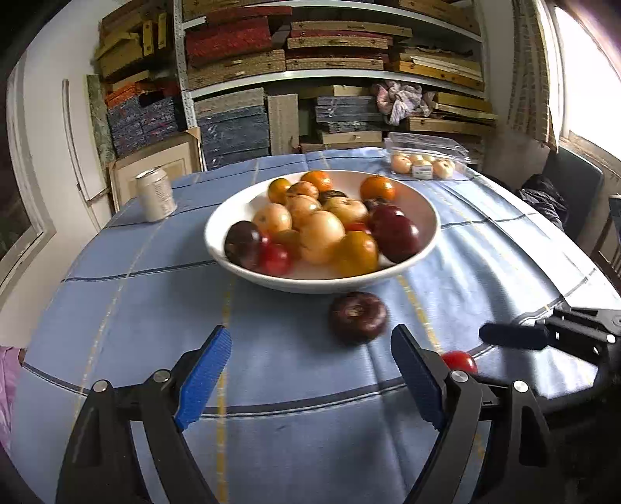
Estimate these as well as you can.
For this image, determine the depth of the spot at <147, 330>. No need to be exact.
Its depth is about 7 in.
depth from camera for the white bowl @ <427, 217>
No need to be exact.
The depth is 9 in.
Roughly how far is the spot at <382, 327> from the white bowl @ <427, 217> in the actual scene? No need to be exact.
I get 6 in.
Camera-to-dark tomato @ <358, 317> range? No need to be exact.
The camera is 6 in from the dark tomato @ <358, 317>.
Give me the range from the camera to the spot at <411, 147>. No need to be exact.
I'd say 17 in.
